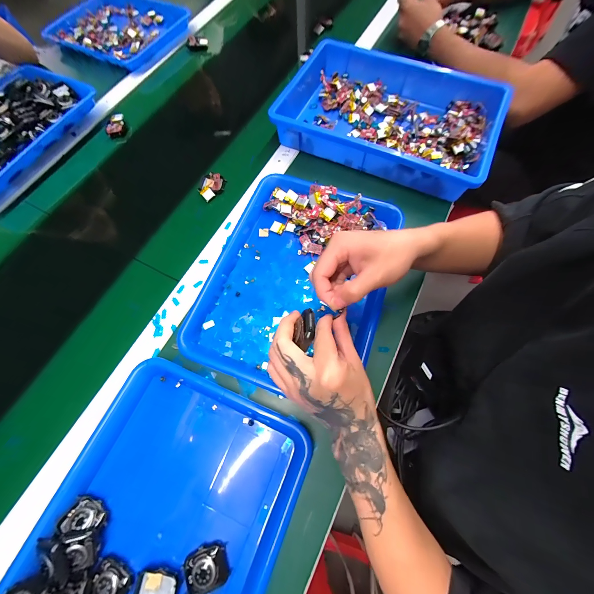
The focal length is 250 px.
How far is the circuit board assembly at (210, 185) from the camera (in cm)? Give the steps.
Edges: (200, 195), (221, 175)
Actual span ≈ 5.3 cm
Apparent span = √((221 − 200)² + (195 − 175)²) = 29 px
Distance = focal length × actual span / apparent span = 250 × 5.3 / 29 = 45.7 cm
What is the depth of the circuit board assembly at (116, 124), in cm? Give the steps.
Edges: (116, 113), (116, 138)
Actual span ≈ 5.2 cm
Apparent span = 138 − 113 = 25 px
Distance = focal length × actual span / apparent span = 250 × 5.2 / 25 = 52.0 cm
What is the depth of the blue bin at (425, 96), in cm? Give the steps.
Edges: (284, 88), (495, 152)
Actual span ≈ 42.7 cm
Apparent span = √((495 − 284)² + (152 − 88)²) = 220 px
Distance = focal length × actual span / apparent span = 250 × 42.7 / 220 = 48.5 cm
